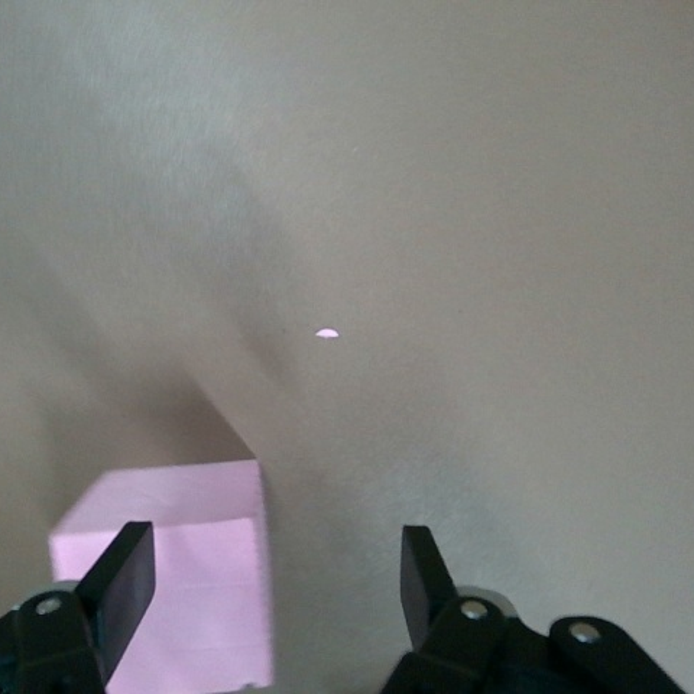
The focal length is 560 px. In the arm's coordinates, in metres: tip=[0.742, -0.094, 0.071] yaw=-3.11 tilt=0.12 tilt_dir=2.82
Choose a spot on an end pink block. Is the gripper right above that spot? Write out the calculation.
End pink block: pixel (203, 639)
Where the gripper would land: (269, 477)
Gap right in the image ≈ -0.024 m
Gap up in the image ≈ -0.033 m
Image right, in the arm's axes = (cos(yaw), sin(yaw)) = (cos(-3.11), sin(-3.11)) = (-1.000, -0.032)
Image up, in the arm's axes = (-sin(yaw), cos(yaw)) = (0.032, -1.000)
Move = gap right * image right + gap up * image up = -0.024 * (-1.000, -0.032) + (-0.033) * (0.032, -1.000) = (0.023, 0.034) m
Target = tip + move = (0.742, -0.094) + (0.023, 0.034) = (0.765, -0.060) m
Distance to move = sqrt(0.023^2 + 0.034^2) = 0.041 m
Lined up (within 0.02 m)? 0.041 >= 0.02, so no
